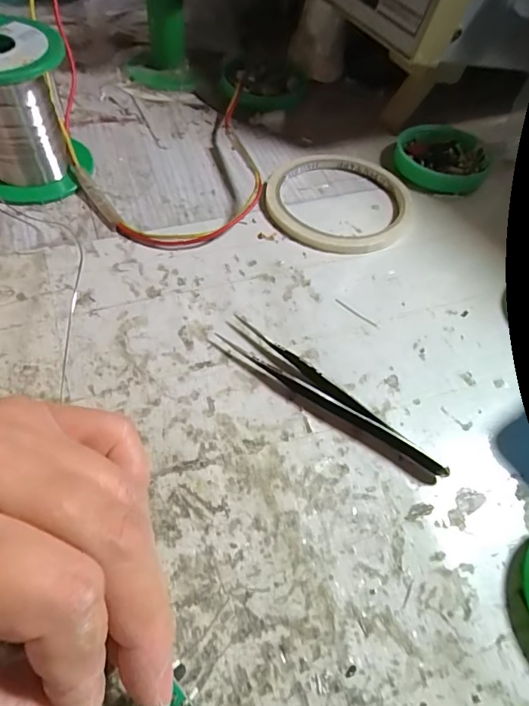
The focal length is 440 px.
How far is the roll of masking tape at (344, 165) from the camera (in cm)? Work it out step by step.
Opposite edges: (263, 196), (412, 212)
Real size across the view ≈ 9.5 cm
Apparent size = √((412 − 263)² + (212 − 196)²) = 150 px
Depth = focal length × real size ÷ apparent size = 440 × 9.5 ÷ 150 = 27.9 cm
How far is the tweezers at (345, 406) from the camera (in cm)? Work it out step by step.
Opposite edges: (215, 333), (450, 472)
Real size across the view ≈ 12.3 cm
Apparent size = √((450 − 215)² + (472 − 333)²) = 273 px
Depth = focal length × real size ÷ apparent size = 440 × 12.3 ÷ 273 = 19.8 cm
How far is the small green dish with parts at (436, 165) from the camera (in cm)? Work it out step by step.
Opposite edges: (392, 160), (491, 160)
Real size across the view ≈ 6.9 cm
Apparent size = 491 − 392 = 99 px
Depth = focal length × real size ÷ apparent size = 440 × 6.9 ÷ 99 = 30.7 cm
